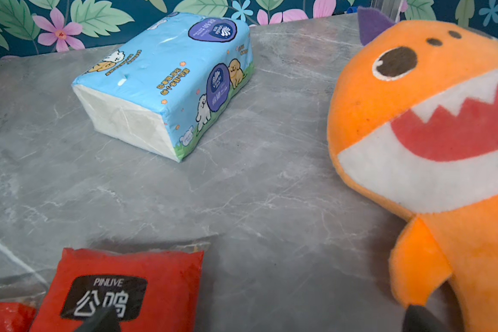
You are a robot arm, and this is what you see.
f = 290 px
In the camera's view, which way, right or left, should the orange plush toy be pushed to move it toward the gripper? left
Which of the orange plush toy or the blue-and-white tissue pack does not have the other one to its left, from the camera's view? the blue-and-white tissue pack
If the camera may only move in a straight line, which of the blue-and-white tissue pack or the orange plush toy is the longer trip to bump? the blue-and-white tissue pack
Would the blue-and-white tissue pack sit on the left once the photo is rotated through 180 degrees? no
